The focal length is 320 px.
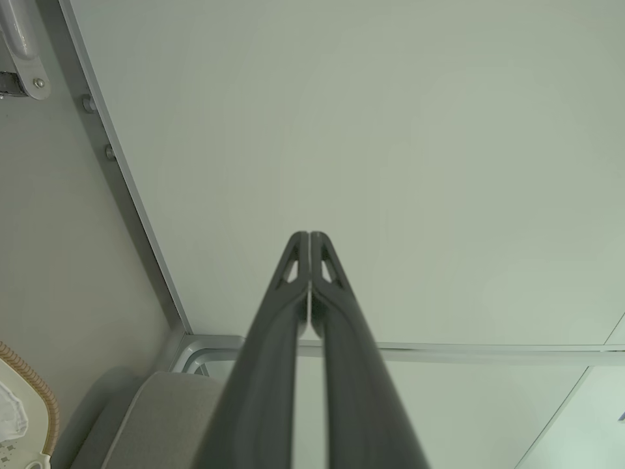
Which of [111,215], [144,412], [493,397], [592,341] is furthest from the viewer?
[493,397]

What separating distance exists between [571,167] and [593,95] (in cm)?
12.2

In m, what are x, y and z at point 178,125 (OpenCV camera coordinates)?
(-0.247, -0.204, 0.570)

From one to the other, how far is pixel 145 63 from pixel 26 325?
0.481m

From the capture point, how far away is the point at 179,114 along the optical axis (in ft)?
1.833

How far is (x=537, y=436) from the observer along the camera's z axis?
3.672ft

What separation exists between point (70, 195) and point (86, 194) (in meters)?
0.038

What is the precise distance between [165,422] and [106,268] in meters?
0.345

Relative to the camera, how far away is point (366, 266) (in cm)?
73.4

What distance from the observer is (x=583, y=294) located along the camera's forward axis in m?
0.727

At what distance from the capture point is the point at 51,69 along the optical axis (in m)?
0.520

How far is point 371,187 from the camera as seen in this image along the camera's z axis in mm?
618

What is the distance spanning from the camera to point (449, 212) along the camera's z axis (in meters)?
0.632

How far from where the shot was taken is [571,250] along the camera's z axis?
0.653 m

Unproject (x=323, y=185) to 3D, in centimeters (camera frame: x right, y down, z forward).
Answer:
(2.4, -9.7, 62.3)

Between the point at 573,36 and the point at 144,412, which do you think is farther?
the point at 144,412

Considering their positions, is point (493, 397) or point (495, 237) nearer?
point (495, 237)

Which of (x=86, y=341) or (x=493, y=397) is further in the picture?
(x=493, y=397)

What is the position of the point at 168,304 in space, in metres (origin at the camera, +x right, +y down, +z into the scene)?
(-0.429, 0.209, 0.940)

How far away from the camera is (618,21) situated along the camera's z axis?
1.400ft

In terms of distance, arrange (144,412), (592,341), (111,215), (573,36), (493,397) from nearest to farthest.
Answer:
(573,36), (144,412), (111,215), (592,341), (493,397)

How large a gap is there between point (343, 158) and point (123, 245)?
55.6 centimetres

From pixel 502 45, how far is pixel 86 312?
878mm
